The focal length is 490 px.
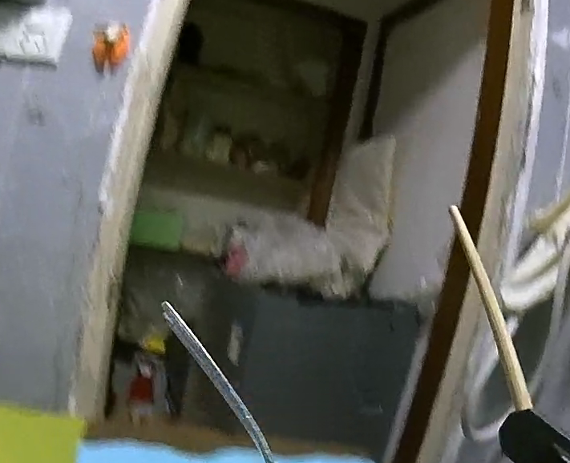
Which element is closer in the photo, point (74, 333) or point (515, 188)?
point (74, 333)

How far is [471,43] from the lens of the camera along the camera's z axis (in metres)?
1.406

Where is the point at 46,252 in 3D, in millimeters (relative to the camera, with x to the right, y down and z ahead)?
(-354, 17, 679)

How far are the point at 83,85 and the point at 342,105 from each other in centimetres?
156.1

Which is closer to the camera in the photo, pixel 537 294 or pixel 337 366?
pixel 537 294

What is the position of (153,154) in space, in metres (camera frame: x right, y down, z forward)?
(-0.530, -0.335, 1.973)

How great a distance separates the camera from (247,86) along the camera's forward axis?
2076 millimetres

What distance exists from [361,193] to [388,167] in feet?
0.546

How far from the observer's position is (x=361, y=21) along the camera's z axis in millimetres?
2126

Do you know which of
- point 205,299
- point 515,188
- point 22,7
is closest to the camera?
point 22,7

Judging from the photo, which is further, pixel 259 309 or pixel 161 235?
pixel 161 235

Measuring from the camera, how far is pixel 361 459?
528mm

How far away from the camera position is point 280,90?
2.116m

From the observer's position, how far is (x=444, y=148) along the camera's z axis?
1.447 m

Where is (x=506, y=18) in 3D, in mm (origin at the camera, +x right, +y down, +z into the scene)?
(507, -532, 1006)

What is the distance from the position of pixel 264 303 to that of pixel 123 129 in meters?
0.591

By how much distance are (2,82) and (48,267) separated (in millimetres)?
304

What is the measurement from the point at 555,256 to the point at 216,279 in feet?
3.268

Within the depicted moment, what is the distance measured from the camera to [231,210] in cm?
210.7

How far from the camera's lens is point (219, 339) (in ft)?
4.462

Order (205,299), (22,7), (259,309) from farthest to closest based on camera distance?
(205,299)
(259,309)
(22,7)

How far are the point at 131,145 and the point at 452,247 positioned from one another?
0.694 m

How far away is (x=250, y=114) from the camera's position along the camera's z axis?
2.110 meters
